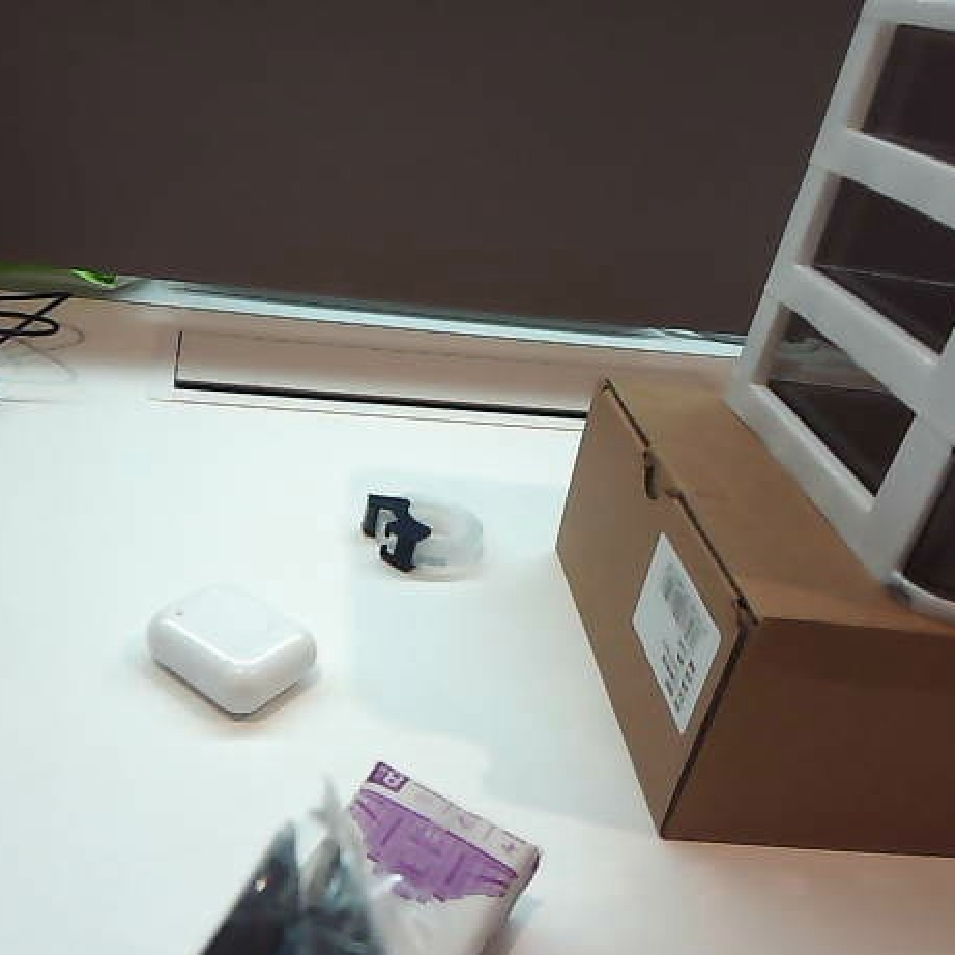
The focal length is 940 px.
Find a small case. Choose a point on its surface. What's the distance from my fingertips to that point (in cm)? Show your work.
Where the fingertips would meet: pixel (308, 876), depth ≈ 9.5 cm
Small case: pixel (233, 649), depth ≈ 32.3 cm
Ahead = object depth − fingertip depth = 32.3 − 9.5 = 22.8 cm
Right of the fingertips ≈ -4.8 cm
Down from the fingertips ≈ 1.3 cm
Total distance = √(ahead² + right² + down²) = √(22.8² + (-4.8)² + 1.3²) = 23.3 cm
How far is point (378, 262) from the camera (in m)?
0.671
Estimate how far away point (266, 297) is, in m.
0.693
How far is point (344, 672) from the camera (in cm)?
35.2
